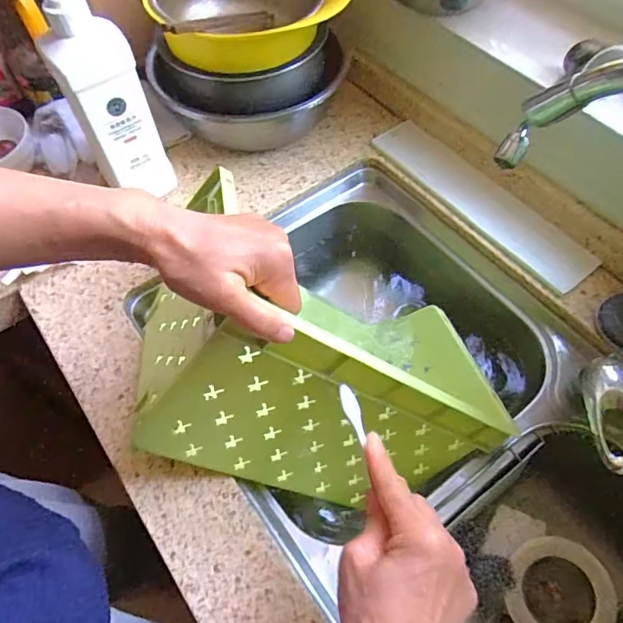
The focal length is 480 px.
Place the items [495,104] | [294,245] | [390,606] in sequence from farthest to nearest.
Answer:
[294,245] → [495,104] → [390,606]

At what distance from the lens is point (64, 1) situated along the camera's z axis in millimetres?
466

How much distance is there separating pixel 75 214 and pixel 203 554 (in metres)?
0.321

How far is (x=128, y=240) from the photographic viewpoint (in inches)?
11.69

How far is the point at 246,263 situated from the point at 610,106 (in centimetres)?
49.3

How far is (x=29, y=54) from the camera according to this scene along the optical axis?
67.0cm

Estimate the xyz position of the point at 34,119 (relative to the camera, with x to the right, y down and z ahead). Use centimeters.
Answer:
(-42.4, -29.5, 72.9)

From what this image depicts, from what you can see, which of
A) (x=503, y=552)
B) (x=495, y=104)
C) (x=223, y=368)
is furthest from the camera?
(x=495, y=104)

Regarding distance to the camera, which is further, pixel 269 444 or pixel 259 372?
pixel 269 444

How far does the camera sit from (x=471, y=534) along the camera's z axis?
0.523 m

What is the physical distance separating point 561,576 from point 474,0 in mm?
733

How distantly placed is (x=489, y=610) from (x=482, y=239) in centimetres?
44.5

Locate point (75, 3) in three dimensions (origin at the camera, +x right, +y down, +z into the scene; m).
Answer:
(-0.237, -0.310, 0.478)

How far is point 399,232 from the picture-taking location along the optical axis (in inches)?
28.01

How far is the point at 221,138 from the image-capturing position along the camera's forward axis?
0.663m

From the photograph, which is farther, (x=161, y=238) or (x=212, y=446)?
(x=212, y=446)

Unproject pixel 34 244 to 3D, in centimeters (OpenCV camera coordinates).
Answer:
(-16.8, -4.1, 28.9)

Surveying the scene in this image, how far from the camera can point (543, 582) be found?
0.558 m

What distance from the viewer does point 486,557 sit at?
513 millimetres

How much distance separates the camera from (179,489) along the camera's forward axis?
46.4cm

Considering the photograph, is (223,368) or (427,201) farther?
(427,201)

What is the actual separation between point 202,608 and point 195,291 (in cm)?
29.5

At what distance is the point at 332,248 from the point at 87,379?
0.399 meters
